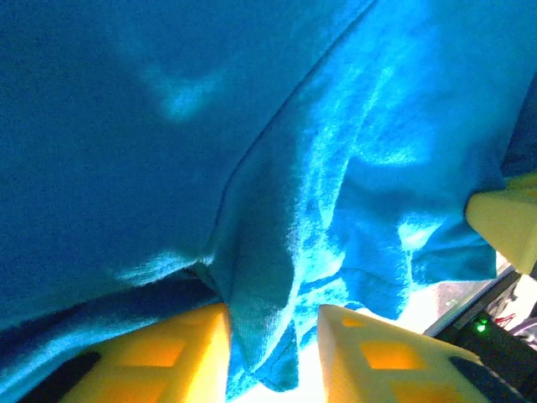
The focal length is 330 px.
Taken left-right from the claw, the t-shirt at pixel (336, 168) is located 1.8 centimeters to the right.
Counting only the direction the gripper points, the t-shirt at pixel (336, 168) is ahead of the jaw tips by 2.0 centimeters.
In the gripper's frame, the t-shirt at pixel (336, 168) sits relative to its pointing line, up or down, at 3.9 centimeters up.
